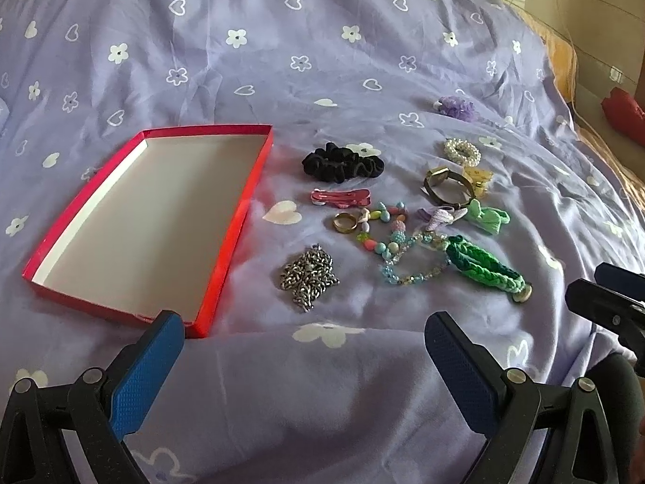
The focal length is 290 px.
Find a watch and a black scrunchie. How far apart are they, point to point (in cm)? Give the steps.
Watch: pixel (447, 188), depth ≈ 31.6 cm
Black scrunchie: pixel (341, 162), depth ≈ 32.1 cm
Offset in the image plane ≈ 13.0 cm
Depth offset = 32.1 - 31.6 = 0.5 cm
Distance = √(offset in the image plane² + depth offset²) = √(13.0² + 0.5²) = 13.0 cm
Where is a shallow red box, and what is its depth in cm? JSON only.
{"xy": [223, 246], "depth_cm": 21.7}
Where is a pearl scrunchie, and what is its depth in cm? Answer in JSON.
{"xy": [462, 151], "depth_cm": 37.8}
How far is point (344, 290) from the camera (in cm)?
21.4
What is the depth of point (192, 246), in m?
0.252
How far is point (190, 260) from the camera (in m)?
0.240
